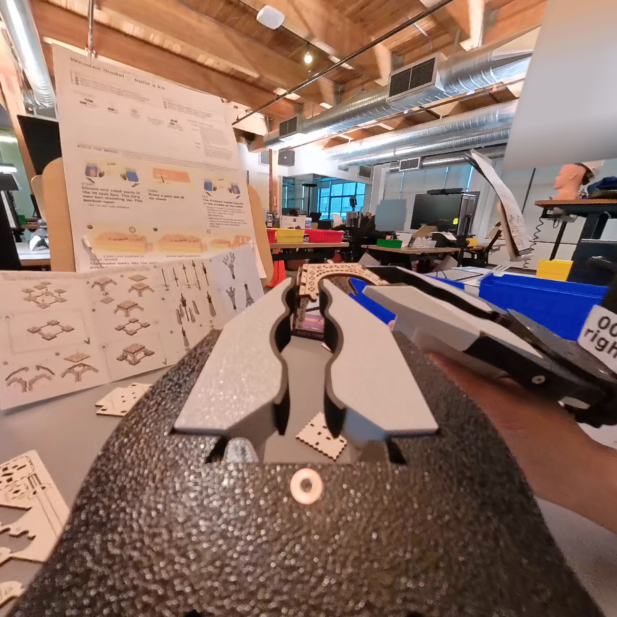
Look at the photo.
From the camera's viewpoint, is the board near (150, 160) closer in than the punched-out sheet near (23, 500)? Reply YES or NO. NO.
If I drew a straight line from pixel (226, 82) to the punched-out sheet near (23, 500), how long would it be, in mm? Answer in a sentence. The distance separating pixel (226, 82) and the punched-out sheet near (23, 500) is roughly 6438 mm.
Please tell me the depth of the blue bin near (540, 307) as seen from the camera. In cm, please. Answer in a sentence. The range from the camera to the blue bin near (540, 307) is 58.5 cm.
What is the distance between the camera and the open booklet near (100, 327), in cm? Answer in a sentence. The distance between the lens and the open booklet near (100, 327) is 35.2 cm.
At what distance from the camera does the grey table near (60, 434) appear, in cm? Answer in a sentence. The camera is separated from the grey table near (60, 434) by 25.7 cm.
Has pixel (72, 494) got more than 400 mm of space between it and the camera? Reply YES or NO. NO.
